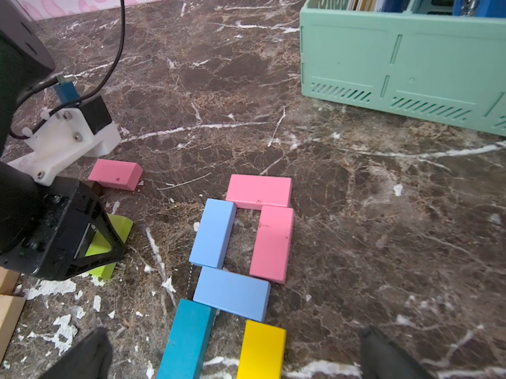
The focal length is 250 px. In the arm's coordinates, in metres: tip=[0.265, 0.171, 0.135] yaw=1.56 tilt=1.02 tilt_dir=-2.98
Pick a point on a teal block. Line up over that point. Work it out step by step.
Teal block: pixel (186, 347)
Spot straight below the gripper: (273, 350)
Error right in the picture ≈ -0.069 m
Error up in the picture ≈ 0.002 m
Picture right, in the arm's axes = (cos(yaw), sin(yaw)) = (cos(1.56), sin(1.56)) = (0.011, 1.000)
Picture up, in the arm's axes = (-sin(yaw), cos(yaw)) = (-1.000, 0.011)
Move = error right × picture right + error up × picture up = -0.069 × (0.011, 1.000) + 0.002 × (-1.000, 0.011) = (-0.003, -0.069) m
Goal = tip + move = (0.265, 0.171) + (-0.003, -0.069) = (0.262, 0.102) m
Distance to move = √((-0.003)² + (-0.069)²) = 0.069 m
Lined up before moving (within 0.02 m)? 0.069 ≥ 0.02, so no
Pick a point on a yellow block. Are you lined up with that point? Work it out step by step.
Yellow block: pixel (258, 371)
Spot straight below the gripper: (273, 350)
Error right in the picture ≈ -0.012 m
Error up in the picture ≈ -0.012 m
Picture right, in the arm's axes = (cos(yaw), sin(yaw)) = (cos(1.56), sin(1.56)) = (0.011, 1.000)
Picture up, in the arm's axes = (-sin(yaw), cos(yaw)) = (-1.000, 0.011)
Move = error right × picture right + error up × picture up = -0.012 × (0.011, 1.000) + (-0.012) × (-1.000, 0.011) = (0.012, -0.012) m
Goal = tip + move = (0.265, 0.171) + (0.012, -0.012) = (0.277, 0.159) m
Distance to move = √(0.012² + (-0.012)²) = 0.017 m
Lined up (within 0.02 m)? 0.017 < 0.02, so yes
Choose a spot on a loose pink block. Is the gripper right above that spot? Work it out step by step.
Loose pink block: pixel (116, 173)
Spot straight below the gripper: (273, 350)
Error right in the picture ≈ -0.173 m
Error up in the picture ≈ 0.170 m
Picture right, in the arm's axes = (cos(yaw), sin(yaw)) = (cos(1.56), sin(1.56)) = (0.011, 1.000)
Picture up, in the arm's axes = (-sin(yaw), cos(yaw)) = (-1.000, 0.011)
Move = error right × picture right + error up × picture up = -0.173 × (0.011, 1.000) + 0.170 × (-1.000, 0.011) = (-0.172, -0.171) m
Goal = tip + move = (0.265, 0.171) + (-0.172, -0.171) = (0.093, 0.000) m
Distance to move = √((-0.172)² + (-0.171)²) = 0.243 m
Lined up (within 0.02 m)? 0.243 ≥ 0.02, so no
